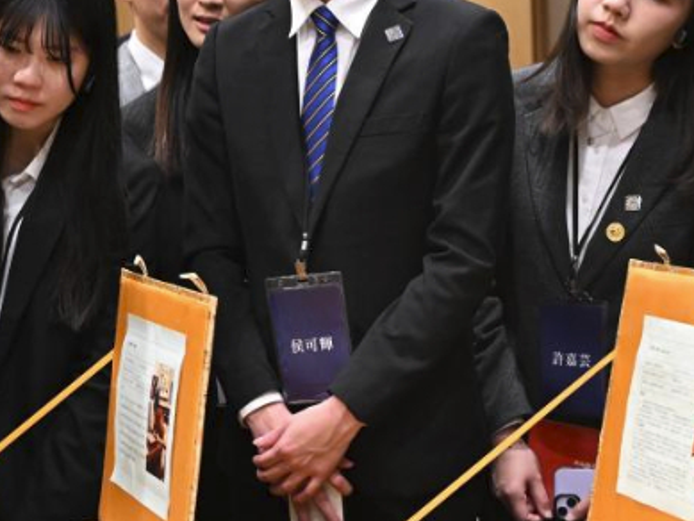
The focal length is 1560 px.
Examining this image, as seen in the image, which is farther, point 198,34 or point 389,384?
point 198,34

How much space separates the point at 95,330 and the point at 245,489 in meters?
0.34

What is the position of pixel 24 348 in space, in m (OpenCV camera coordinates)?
(-0.50, 0.14, 2.40)

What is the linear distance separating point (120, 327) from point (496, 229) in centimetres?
60

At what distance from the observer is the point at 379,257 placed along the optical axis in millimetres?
2262

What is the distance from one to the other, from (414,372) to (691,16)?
2.92 ft

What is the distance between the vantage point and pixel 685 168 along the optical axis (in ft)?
8.32

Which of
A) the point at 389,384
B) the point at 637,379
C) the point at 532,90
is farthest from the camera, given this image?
the point at 532,90

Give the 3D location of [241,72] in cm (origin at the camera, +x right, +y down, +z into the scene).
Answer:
(-16, -28, 235)

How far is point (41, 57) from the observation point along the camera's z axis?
2.44m

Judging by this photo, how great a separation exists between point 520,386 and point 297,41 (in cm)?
64

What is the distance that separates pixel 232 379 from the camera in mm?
2235

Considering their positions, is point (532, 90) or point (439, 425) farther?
point (532, 90)

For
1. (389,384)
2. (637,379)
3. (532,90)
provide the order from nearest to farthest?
(637,379)
(389,384)
(532,90)

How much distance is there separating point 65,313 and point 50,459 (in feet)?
0.73

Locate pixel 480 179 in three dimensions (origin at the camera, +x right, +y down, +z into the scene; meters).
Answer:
(0.19, -0.12, 2.24)

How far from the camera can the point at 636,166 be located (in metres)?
2.57

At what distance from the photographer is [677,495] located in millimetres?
1718

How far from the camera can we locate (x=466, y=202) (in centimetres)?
223

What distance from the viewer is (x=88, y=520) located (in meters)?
2.34

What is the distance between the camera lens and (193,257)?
2381mm

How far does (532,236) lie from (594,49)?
33 cm

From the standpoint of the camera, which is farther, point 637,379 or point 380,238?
point 380,238
